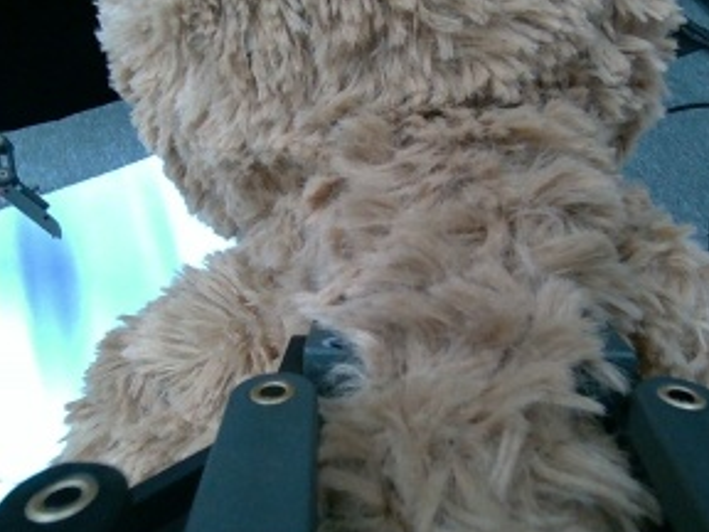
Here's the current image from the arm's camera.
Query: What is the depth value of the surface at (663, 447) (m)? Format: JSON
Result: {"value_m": 0.060}
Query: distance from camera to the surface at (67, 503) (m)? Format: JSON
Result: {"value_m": 0.058}
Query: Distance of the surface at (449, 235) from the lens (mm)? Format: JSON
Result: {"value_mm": 85}
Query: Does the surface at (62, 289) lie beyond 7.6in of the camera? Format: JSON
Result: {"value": true}
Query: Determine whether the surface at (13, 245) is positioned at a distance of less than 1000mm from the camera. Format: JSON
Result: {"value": true}
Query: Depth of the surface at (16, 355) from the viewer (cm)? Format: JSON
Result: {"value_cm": 45.5}
